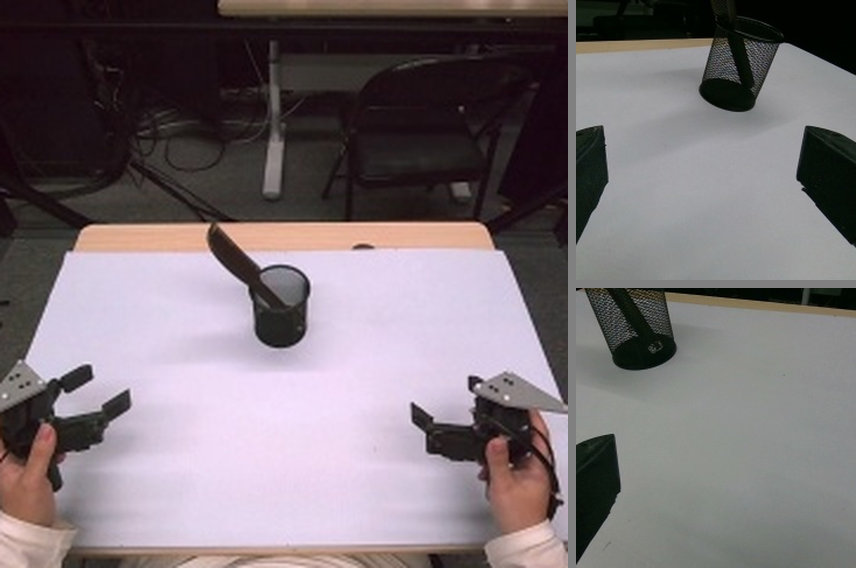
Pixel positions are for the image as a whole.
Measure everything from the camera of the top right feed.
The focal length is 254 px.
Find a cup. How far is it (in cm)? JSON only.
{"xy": [739, 64], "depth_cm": 30.1}
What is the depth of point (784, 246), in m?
0.196
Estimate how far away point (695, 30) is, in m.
1.347
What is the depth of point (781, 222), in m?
0.214
